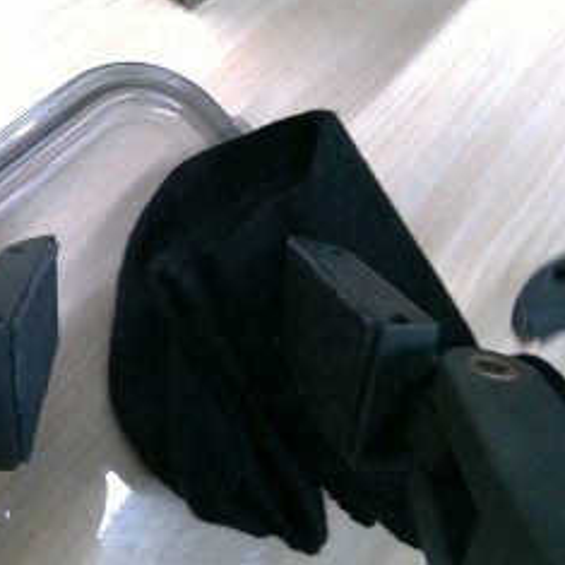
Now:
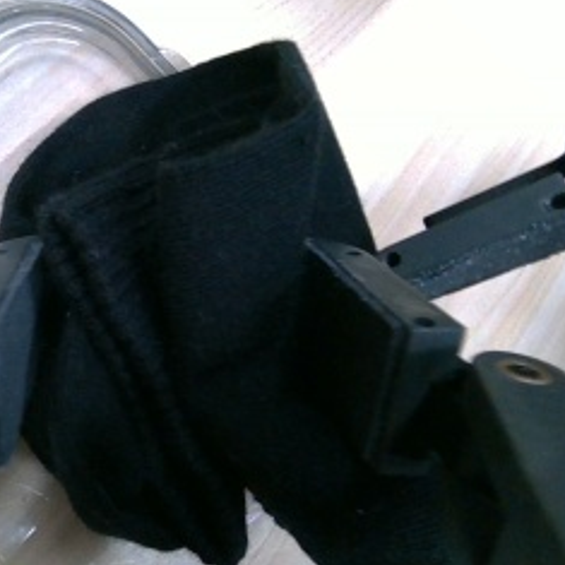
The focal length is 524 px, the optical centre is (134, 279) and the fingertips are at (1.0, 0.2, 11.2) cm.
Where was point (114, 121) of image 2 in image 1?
[198, 180]
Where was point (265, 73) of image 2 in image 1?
[312, 134]
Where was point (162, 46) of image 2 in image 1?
[232, 115]
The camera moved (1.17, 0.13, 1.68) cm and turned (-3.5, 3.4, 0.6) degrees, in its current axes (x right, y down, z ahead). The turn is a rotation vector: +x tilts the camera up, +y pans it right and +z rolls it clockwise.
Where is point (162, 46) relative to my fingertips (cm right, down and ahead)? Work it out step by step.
Same point in image 1: (232, 115)
Lens distortion: small
Without the rotation = (232, 115) rotated by (3.5, -3.4, -0.6) degrees = (200, 80)
Shift in x = 200 - 162 = 38 px
Pixels from centre = 200 - 134 = 66 px
Depth = (focal length * move right - pixels from centre * move ahead) / shift = (524 * 1.17 - 66 * 1.68) / 38 = (613.08 - 110.88) / 38 = 502.2 / 38 = 13.2 cm
Right of the camera = (x - centre x) * depth / focal length = (162 - 134) * 13.2 / 524 = 0.7 cm
Down from the camera = (y - centre y) * depth / focal length = (46 - 279) * 13.2 / 524 = -5.9 cm
From the fingertips = (right, down, depth) - fingertips = (0.7, -5.9, 13.2) - (1.0, 0.2, 11.2) = (-0.3, -6.1, 2.0) cm
Is that point where the fingertips would close? no
